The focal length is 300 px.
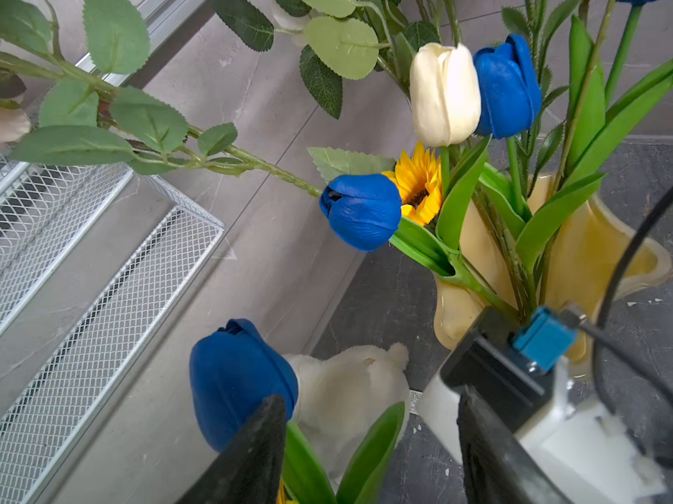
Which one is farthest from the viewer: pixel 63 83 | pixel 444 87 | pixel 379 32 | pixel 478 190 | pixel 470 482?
pixel 478 190

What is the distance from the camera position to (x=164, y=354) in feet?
1.370

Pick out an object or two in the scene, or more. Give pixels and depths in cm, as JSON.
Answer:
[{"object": "yellow vase", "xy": [595, 253], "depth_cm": 17.6}, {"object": "blue tulip", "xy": [242, 380], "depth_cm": 11.1}]

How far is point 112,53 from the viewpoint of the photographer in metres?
0.159

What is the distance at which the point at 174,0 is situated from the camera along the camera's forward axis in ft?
1.037

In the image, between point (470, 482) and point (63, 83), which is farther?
point (63, 83)

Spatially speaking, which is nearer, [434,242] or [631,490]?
[631,490]

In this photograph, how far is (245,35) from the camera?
21.8 cm

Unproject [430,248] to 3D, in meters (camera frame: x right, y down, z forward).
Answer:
(0.063, -0.002, 0.197)

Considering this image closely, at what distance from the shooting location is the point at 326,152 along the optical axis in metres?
0.233

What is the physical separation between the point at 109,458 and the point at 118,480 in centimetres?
3.5

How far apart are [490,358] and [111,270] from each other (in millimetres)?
384

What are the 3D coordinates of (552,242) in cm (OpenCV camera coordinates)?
(16.3, -0.7, 21.1)

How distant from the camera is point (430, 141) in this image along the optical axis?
5.69 inches

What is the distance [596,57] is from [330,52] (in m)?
0.147

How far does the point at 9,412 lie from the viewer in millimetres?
324

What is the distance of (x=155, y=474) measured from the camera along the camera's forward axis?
1.468ft

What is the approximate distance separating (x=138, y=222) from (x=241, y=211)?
117mm
